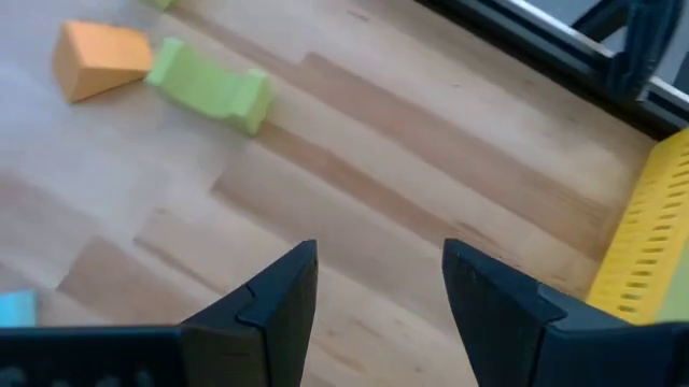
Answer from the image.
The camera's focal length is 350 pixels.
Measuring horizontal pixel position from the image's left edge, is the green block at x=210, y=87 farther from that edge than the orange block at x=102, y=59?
yes
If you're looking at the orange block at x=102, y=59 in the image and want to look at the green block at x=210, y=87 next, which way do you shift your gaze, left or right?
right
